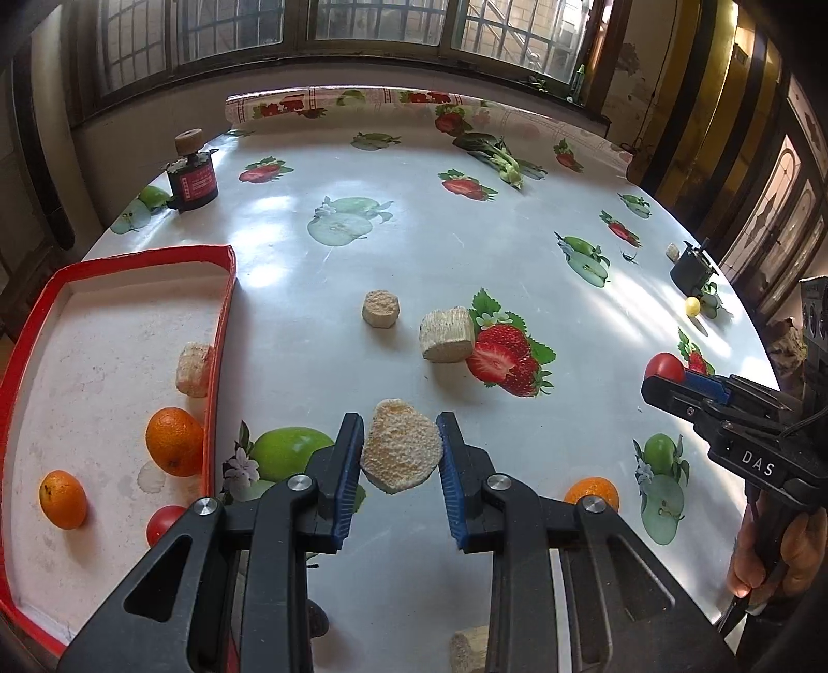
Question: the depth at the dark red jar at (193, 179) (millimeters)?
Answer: 272 mm

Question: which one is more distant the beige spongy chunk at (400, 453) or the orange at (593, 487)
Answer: the orange

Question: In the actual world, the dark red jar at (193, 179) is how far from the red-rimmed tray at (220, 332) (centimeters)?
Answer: 24 cm

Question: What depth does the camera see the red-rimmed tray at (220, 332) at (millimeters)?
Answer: 170 mm

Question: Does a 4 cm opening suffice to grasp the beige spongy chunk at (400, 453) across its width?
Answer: yes

